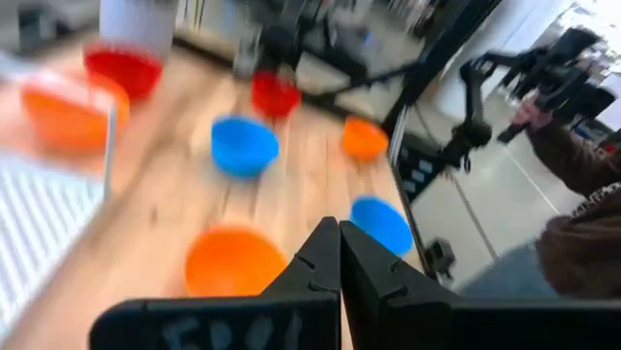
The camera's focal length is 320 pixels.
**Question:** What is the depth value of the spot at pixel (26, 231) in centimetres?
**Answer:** 28.6 cm

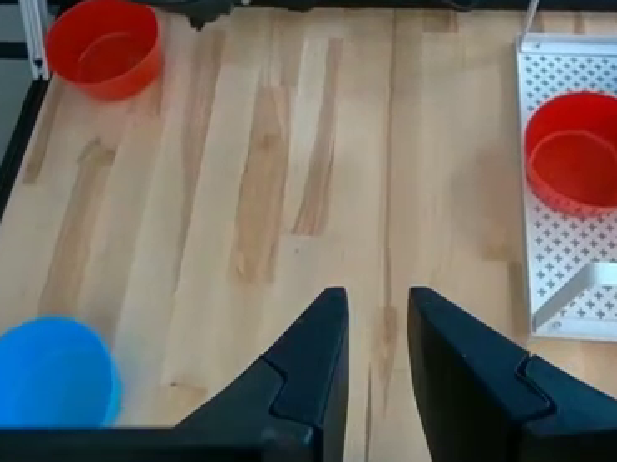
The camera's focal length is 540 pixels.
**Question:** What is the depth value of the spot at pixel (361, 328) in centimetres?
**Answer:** 46.3 cm

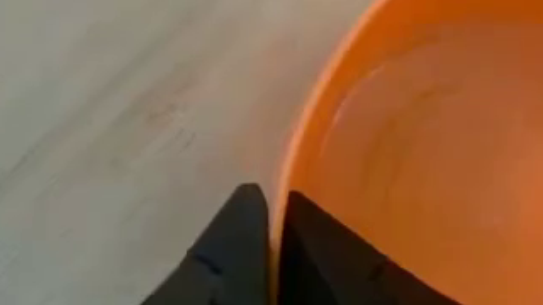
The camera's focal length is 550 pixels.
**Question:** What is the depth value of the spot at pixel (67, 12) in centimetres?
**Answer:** 11.4 cm

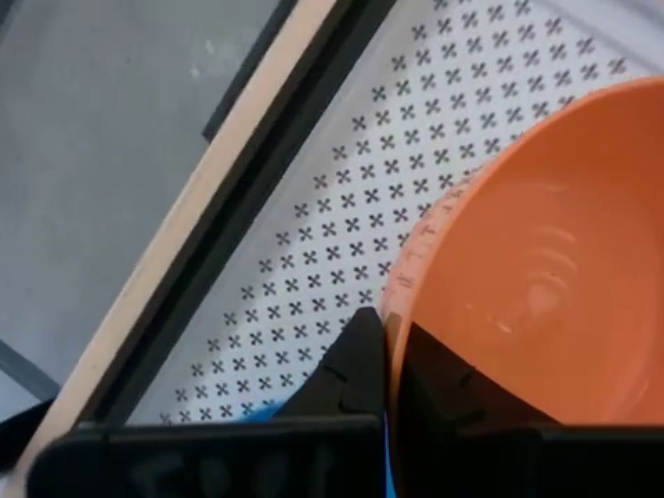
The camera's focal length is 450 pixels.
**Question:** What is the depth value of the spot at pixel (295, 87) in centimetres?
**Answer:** 19.5 cm

